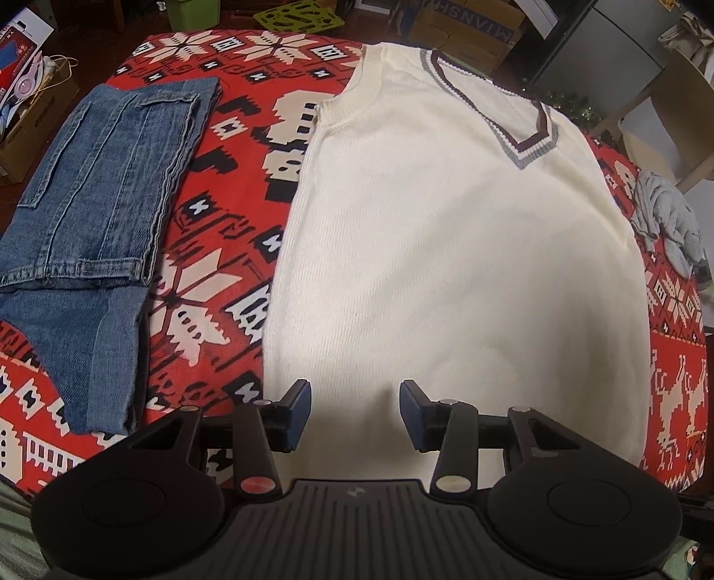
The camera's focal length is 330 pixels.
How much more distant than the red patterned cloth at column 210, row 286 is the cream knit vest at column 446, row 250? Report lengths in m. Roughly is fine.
0.04
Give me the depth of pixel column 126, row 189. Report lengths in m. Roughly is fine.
0.19
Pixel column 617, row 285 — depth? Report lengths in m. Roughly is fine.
0.29
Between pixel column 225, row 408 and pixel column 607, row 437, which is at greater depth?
pixel column 607, row 437
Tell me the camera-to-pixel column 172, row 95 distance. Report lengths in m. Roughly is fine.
0.21
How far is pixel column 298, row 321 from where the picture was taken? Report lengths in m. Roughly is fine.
0.22
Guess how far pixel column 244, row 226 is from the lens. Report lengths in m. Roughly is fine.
0.23
